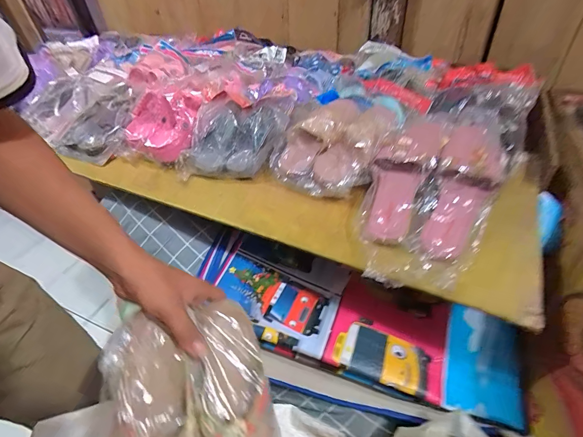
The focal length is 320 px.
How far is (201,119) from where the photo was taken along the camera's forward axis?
691 mm

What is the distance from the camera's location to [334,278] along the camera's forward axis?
677 mm

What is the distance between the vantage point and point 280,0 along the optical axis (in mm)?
1115

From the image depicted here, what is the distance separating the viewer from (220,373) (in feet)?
1.10

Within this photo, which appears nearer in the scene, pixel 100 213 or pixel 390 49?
pixel 100 213

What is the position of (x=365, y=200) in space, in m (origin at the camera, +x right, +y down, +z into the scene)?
(0.136, -0.033, 0.586)

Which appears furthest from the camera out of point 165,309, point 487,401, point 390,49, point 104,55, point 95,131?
point 104,55

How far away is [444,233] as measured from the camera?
52.1cm

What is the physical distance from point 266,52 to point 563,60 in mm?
1321

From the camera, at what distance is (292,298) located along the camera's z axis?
642 mm

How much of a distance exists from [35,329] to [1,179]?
300mm

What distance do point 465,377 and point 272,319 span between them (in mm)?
352

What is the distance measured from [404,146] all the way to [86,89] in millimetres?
867

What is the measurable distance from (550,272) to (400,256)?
1.073 ft

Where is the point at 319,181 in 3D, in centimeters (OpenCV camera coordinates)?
(5.3, -6.8, 59.4)

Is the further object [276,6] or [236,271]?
[276,6]

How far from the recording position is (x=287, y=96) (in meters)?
0.67

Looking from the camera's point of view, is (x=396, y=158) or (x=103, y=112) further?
(x=103, y=112)

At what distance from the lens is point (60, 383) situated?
1.678 feet

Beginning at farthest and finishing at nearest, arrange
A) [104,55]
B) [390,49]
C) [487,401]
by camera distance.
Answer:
[104,55] → [390,49] → [487,401]

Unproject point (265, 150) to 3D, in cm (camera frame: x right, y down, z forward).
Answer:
(-5.4, -14.4, 67.3)

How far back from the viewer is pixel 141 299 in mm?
328

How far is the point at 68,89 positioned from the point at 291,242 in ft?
2.65
